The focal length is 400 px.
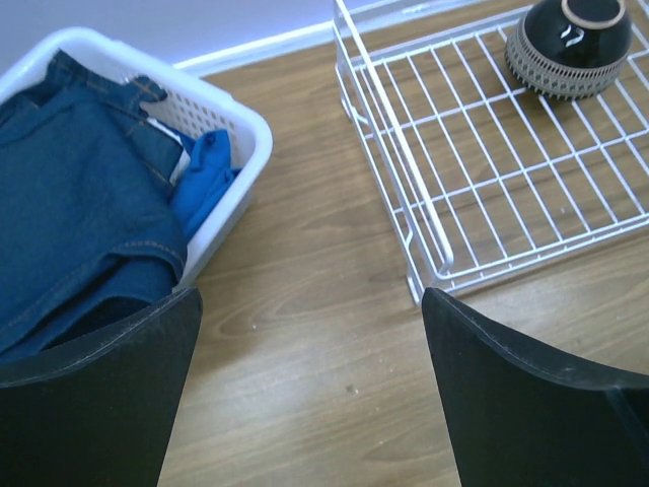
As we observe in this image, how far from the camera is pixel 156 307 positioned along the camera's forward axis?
0.121 meters

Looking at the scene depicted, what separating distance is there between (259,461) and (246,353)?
93 mm

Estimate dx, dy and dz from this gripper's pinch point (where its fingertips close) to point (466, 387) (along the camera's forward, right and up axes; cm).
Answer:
(-4.3, 4.4, -1.8)

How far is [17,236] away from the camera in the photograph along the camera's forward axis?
1.007ft

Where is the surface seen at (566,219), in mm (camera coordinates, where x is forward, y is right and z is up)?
(399, 243, 29)

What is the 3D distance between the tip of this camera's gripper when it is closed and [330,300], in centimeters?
24.0

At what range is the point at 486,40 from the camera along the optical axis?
0.483 meters

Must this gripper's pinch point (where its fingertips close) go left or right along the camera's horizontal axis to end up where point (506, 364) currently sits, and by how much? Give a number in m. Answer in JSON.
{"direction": "right", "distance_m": 0.044}

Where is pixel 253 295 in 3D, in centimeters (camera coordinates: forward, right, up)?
(39.3, -7.3, -4.7)

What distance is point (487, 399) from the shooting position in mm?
93

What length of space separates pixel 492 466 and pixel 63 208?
0.340 meters

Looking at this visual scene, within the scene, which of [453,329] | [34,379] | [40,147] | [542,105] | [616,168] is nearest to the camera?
[34,379]

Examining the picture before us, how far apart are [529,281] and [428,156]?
0.541 ft

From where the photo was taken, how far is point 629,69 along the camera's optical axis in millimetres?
455

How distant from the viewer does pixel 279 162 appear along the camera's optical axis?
441 millimetres

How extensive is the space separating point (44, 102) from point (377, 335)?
0.383m

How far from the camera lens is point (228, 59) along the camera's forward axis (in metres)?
0.501

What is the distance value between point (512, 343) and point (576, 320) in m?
0.336

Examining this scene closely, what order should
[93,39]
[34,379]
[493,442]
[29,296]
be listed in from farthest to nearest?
1. [93,39]
2. [29,296]
3. [493,442]
4. [34,379]

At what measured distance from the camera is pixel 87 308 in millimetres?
237

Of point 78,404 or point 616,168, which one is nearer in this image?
point 78,404

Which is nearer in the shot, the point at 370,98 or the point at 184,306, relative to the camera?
the point at 184,306

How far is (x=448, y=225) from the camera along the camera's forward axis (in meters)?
0.405

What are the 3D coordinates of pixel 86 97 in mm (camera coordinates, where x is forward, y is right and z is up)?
(324, -198, 124)

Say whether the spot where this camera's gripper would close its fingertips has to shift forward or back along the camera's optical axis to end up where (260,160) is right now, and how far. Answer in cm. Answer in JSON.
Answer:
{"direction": "forward", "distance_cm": 17.2}

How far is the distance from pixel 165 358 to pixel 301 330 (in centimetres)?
26.6

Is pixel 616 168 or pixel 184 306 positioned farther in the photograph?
pixel 616 168
